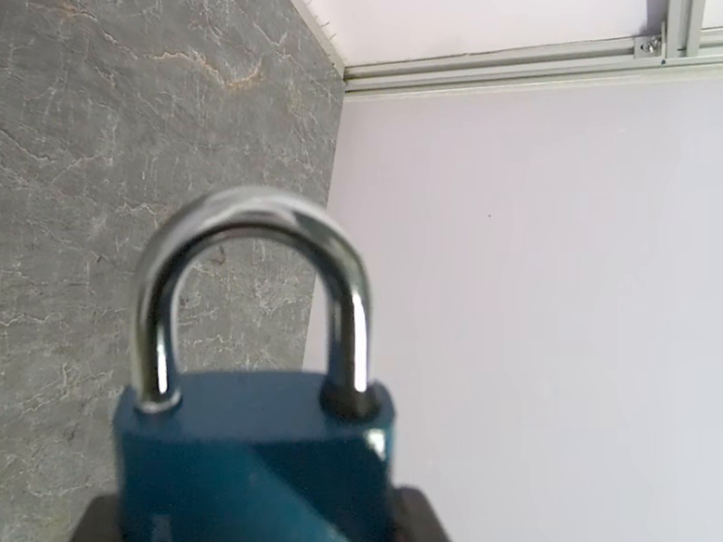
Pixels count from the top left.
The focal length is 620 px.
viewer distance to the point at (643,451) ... 28 inches
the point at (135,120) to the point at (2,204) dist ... 5 inches
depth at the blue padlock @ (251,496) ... 3 inches
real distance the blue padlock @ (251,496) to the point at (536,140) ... 31 inches
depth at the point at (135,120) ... 18 inches
